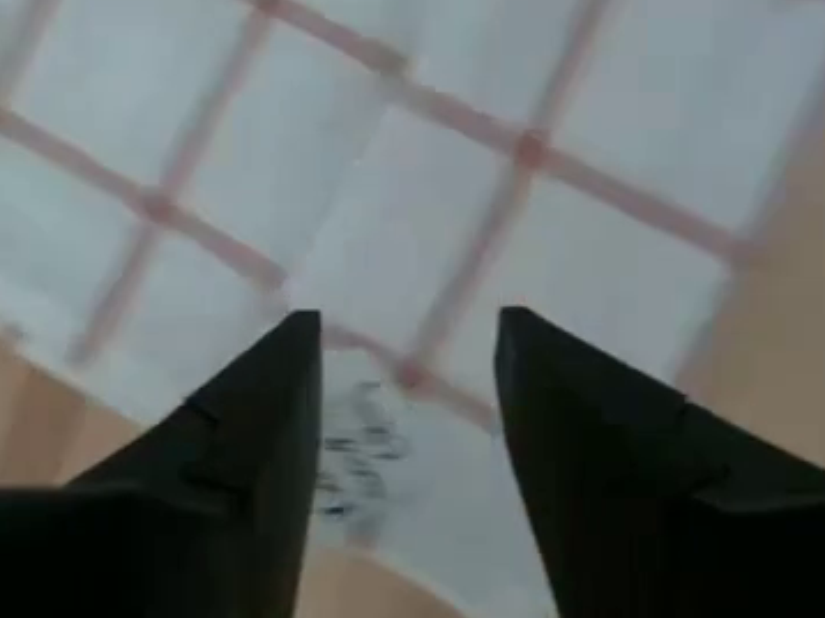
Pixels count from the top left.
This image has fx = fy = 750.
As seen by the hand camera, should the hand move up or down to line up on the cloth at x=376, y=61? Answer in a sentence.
In the wrist camera image, pointing straight at the cloth at x=376, y=61 requires the gripper to move up.
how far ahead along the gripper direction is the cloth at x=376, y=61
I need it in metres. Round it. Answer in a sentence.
In the gripper's forward direction, the gap from the tips to the cloth at x=376, y=61 measures 0.11m.
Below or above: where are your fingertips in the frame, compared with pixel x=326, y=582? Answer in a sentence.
The fingertips appear above pixel x=326, y=582 in the frame.
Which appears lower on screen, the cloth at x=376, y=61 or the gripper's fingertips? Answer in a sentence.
The gripper's fingertips are lower in the picture.
